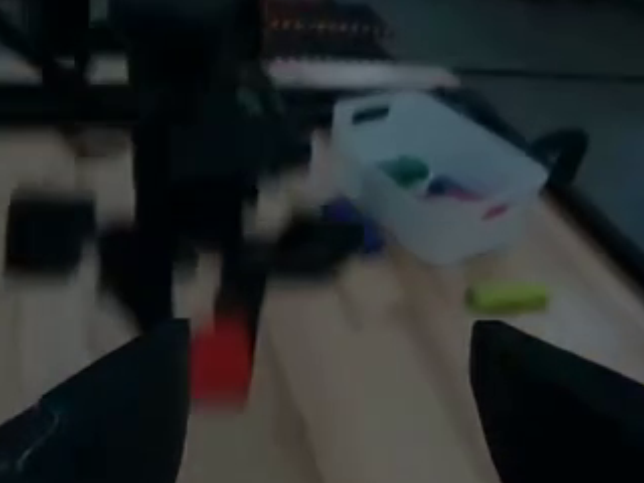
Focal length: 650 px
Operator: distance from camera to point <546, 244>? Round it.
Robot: 27 inches
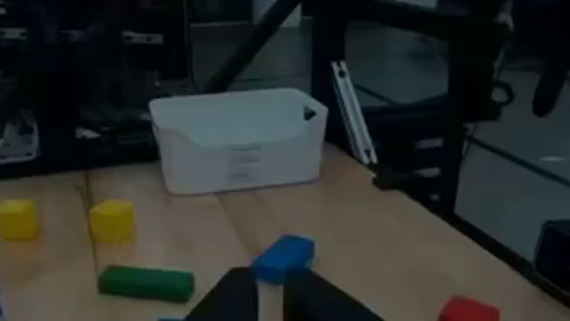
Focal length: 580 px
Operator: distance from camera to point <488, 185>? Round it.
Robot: 111 inches
